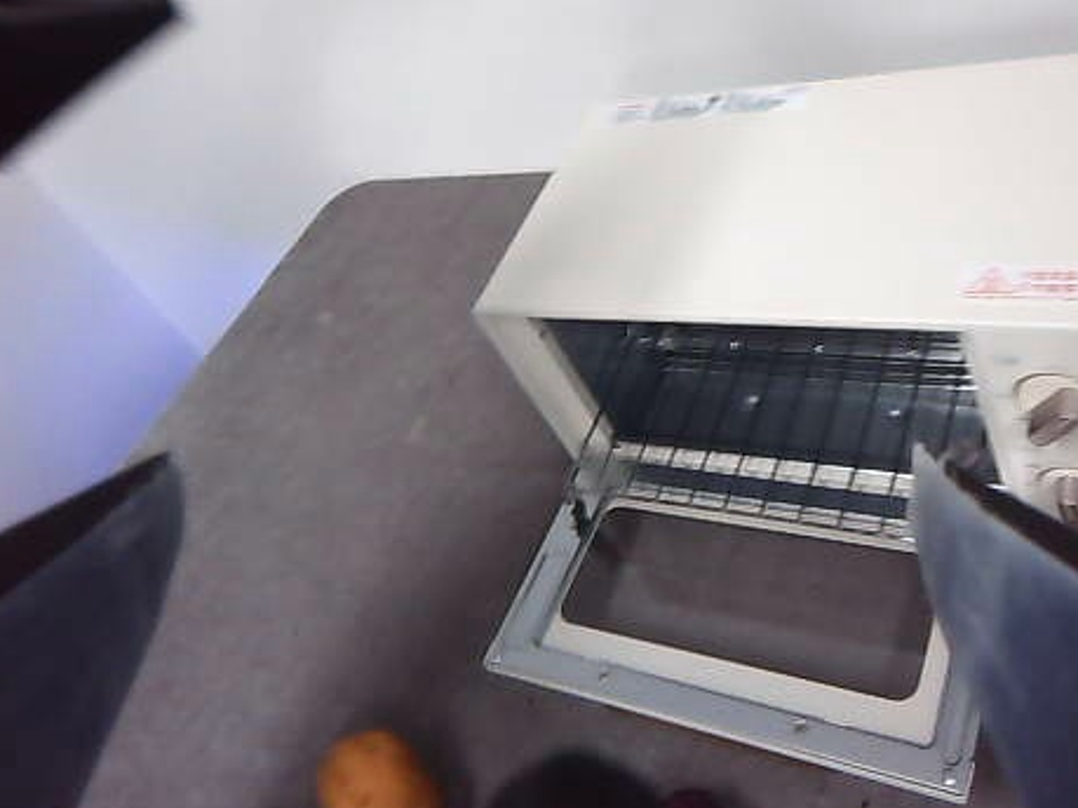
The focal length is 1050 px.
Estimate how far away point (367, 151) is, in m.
1.217
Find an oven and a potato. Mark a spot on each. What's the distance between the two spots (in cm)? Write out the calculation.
Oven: pixel (851, 221), depth ≈ 56.9 cm
Potato: pixel (381, 792), depth ≈ 61.8 cm
Offset in the image plane ≈ 42.0 cm
Depth offset = 61.8 - 56.9 = 4.9 cm
Total distance = √(offset in the image plane² + depth offset²) = √(42.0² + 4.9²) = 42.3 cm
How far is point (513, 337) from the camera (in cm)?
66.5
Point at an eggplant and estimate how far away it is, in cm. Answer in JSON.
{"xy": [571, 806], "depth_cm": 61.2}
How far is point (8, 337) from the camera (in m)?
1.564
